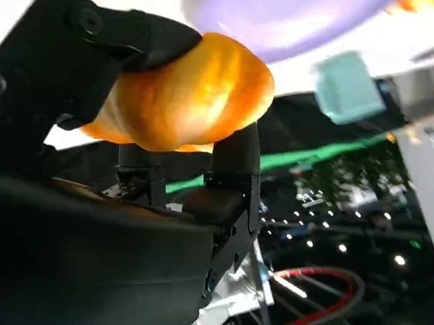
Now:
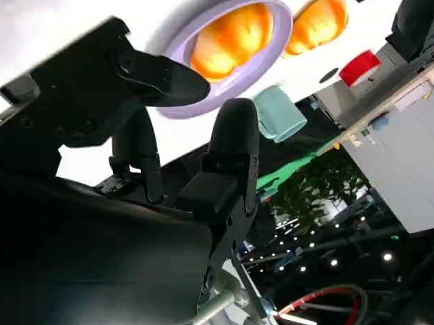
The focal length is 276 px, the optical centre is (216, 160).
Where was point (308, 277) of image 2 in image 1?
[312, 252]
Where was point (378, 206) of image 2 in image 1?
[408, 208]
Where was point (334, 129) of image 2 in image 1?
[398, 119]
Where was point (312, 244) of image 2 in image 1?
[326, 224]
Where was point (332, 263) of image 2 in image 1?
[341, 248]
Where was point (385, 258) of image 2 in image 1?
[396, 258]
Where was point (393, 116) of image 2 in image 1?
out of view
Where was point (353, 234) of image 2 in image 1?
[371, 227]
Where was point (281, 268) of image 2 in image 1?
[289, 236]
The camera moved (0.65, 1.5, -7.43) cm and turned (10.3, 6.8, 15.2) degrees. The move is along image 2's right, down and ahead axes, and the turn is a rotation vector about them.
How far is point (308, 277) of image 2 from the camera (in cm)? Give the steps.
Same point in image 1: (312, 252)
Lens distortion: small
Without the rotation = (312, 252) rotated by (-10.3, -6.8, -15.2) degrees = (310, 280)
Parallax in y = 280 − 277 = 3 px, too small to triangulate
Depth by eye ≈ 449.0 cm
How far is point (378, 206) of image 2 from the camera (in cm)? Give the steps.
Same point in image 1: (408, 208)
Lens distortion: small
Without the rotation = (408, 208) rotated by (-10.3, -6.8, -15.2) degrees = (380, 208)
Parallax in x = 380 − 378 = 2 px, too small to triangulate
Depth by eye ≈ 411.0 cm
